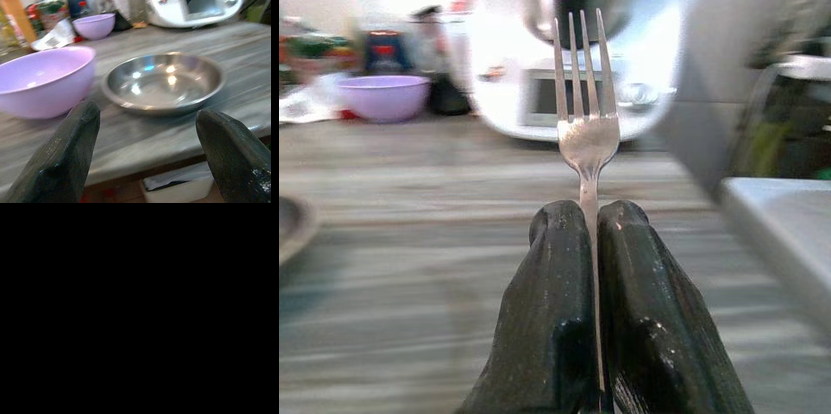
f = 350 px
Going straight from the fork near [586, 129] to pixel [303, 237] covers 19.3 centimetres.
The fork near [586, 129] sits 13.1 centimetres from the camera.
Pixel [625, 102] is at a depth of 45.2 centimetres.
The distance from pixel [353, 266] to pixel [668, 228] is 24.2 centimetres.
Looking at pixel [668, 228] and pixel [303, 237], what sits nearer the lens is pixel [303, 237].
